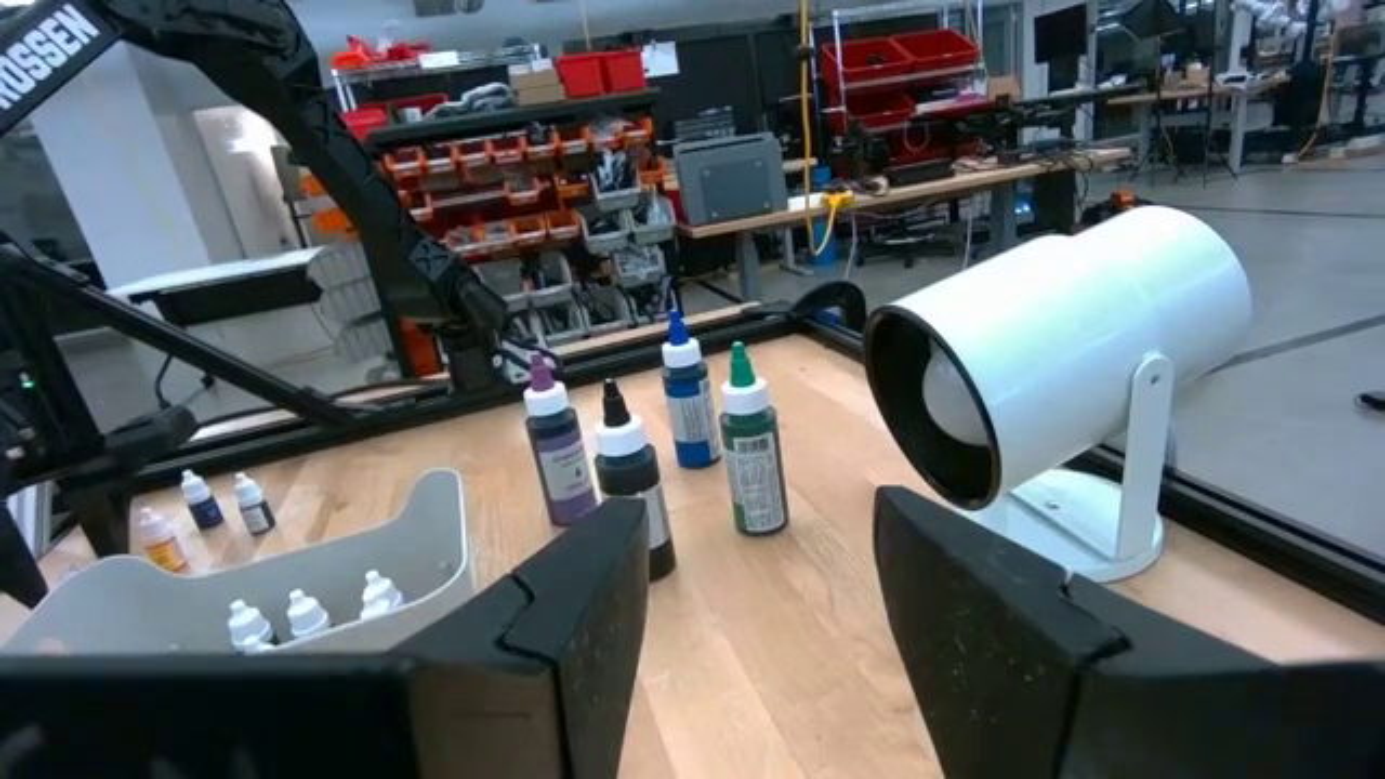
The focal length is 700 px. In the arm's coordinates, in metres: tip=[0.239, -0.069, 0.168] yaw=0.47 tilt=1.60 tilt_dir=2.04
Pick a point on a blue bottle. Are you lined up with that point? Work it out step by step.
Blue bottle: at (684, 368)
Going straight down, the gripper lands: below the image
Gap right in the image: about -0.035 m
Gap up in the image: about 0.392 m
Image right, in the arm's axes = (cos(yaw), sin(yaw)) = (cos(0.47), sin(0.47)) = (0.892, 0.453)
Image up, in the arm's axes = (-sin(yaw), cos(yaw)) = (-0.453, 0.892)
Move = gap right * image right + gap up * image up = -0.035 * (0.892, 0.453) + 0.392 * (-0.453, 0.892) = (-0.209, 0.334) m
Target = tip + move = (0.239, -0.069) + (-0.209, 0.334) = (0.030, 0.265) m
Distance to move = sqrt((-0.209)^2 + 0.334^2) = 0.394 m
Lined up (within 0.02 m)? 0.394 >= 0.02, so no
